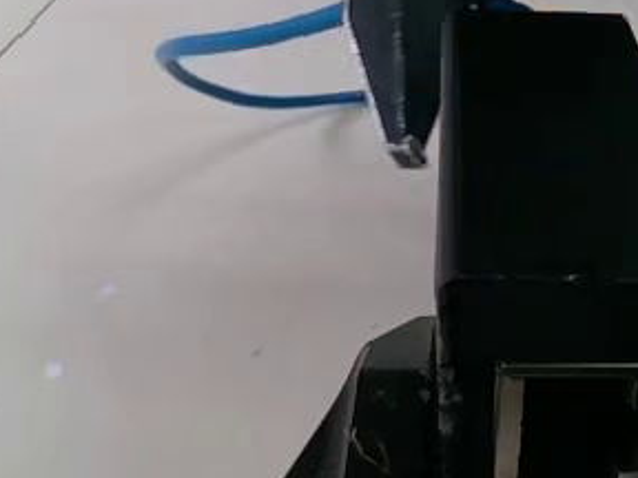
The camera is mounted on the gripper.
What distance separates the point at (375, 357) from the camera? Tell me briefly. 81 millimetres, roughly.
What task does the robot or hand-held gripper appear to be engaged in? Apparently handling a cable
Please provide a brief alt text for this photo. Black gripper and blue cable over a pale surface
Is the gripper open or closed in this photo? The gripper appears to be open, with a clear gap between its two black fingers.
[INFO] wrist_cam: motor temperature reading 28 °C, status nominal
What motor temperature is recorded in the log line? 28 °C
